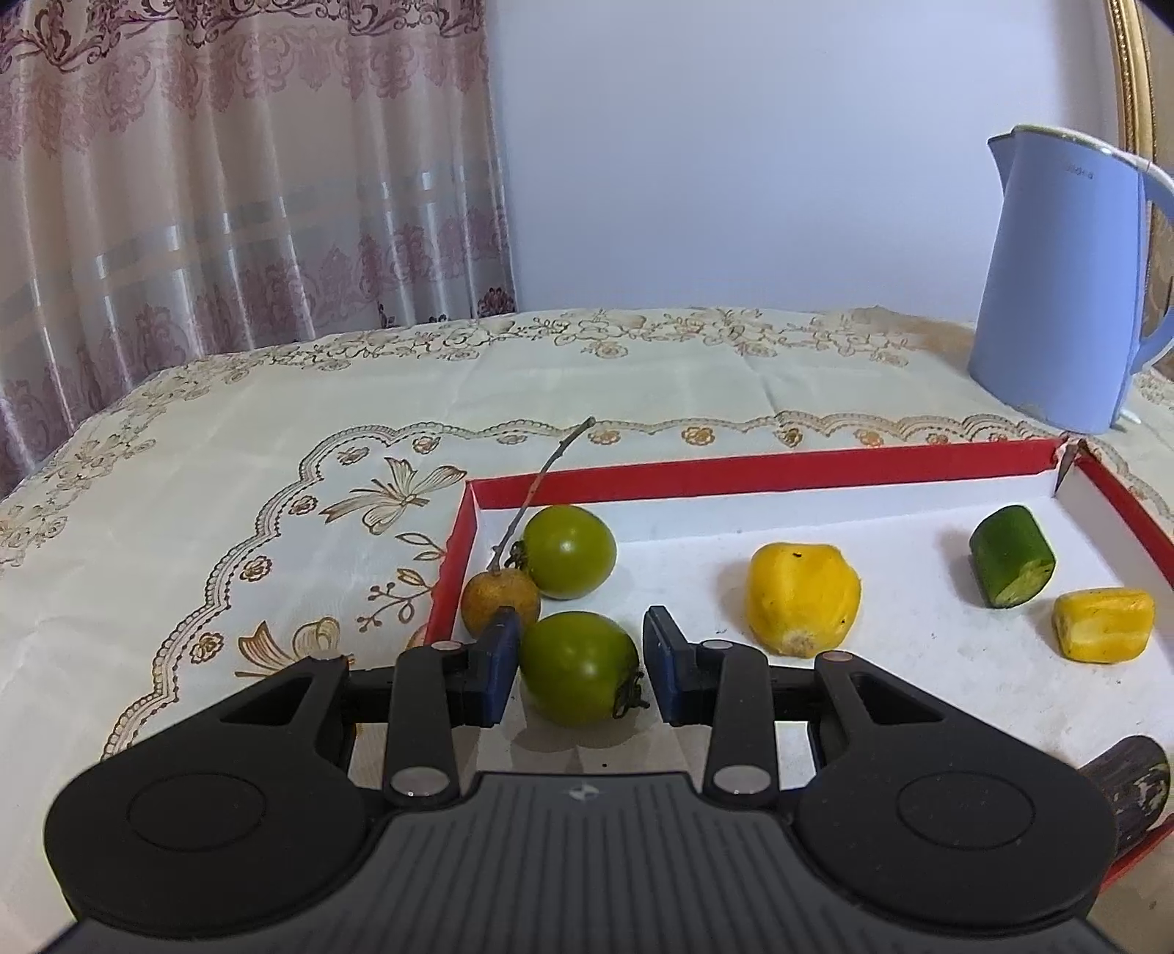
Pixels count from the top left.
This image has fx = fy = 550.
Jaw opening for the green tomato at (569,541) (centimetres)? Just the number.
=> 3.2
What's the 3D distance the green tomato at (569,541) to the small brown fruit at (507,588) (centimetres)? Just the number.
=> 2.7
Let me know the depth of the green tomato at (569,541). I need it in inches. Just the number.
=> 7.5
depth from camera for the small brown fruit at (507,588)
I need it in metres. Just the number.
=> 0.178
